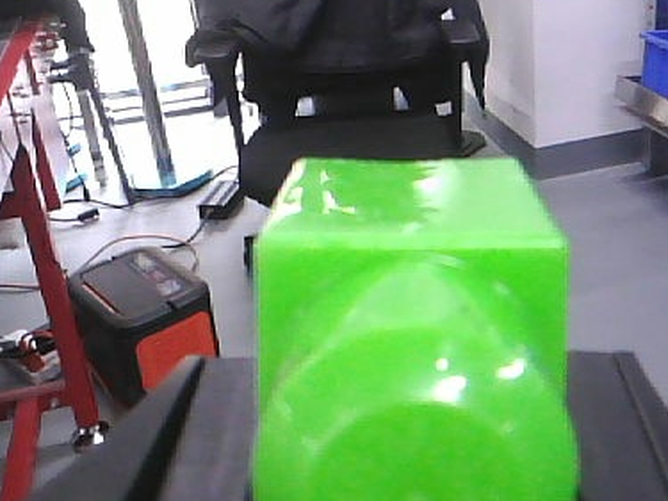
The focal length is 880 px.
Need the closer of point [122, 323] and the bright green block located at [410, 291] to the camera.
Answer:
bright green block located at [410, 291]
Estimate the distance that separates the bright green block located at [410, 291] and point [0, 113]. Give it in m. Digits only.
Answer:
1.47
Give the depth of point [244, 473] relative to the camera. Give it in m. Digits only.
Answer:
0.09
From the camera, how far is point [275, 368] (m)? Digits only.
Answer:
0.09
